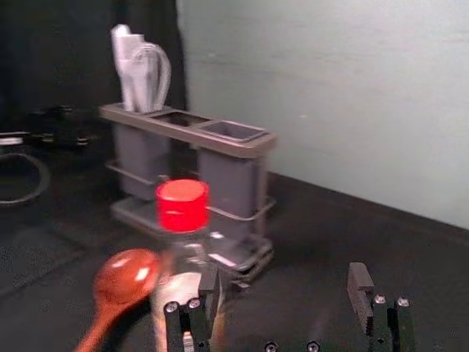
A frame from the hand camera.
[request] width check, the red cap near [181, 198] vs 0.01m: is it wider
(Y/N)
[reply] Y
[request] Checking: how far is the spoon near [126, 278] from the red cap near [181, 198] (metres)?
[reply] 0.201m
